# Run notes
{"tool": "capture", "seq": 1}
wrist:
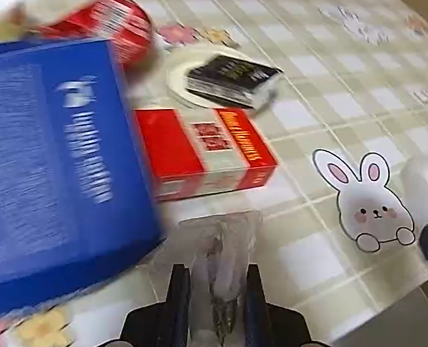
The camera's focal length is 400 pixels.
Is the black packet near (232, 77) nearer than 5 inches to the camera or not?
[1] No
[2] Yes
1
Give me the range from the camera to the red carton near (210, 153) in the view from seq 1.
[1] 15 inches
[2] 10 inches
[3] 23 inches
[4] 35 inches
2
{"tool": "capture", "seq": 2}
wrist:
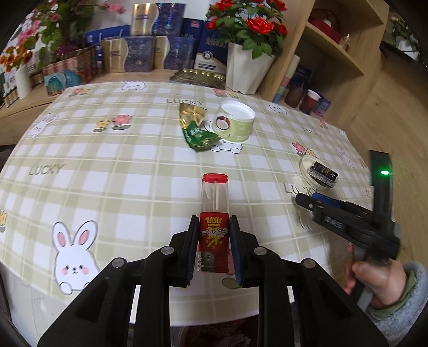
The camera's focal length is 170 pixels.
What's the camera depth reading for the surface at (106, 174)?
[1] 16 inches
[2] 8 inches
2
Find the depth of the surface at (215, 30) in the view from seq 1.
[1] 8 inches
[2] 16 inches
2
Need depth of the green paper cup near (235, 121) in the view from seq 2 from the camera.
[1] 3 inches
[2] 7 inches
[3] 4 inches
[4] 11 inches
4
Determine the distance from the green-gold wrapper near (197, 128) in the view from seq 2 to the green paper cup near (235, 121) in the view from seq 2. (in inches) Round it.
3 inches
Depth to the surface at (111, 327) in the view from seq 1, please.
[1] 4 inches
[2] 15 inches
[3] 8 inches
3
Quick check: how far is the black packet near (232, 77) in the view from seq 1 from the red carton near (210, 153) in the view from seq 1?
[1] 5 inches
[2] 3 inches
2
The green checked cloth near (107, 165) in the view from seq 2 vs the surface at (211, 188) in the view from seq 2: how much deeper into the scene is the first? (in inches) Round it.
3 inches
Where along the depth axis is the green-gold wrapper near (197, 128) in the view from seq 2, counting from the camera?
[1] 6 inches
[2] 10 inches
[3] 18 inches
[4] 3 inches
2
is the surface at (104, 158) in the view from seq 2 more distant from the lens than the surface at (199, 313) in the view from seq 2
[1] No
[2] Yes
2
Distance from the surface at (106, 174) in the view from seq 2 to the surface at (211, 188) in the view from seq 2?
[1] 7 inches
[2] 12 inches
1
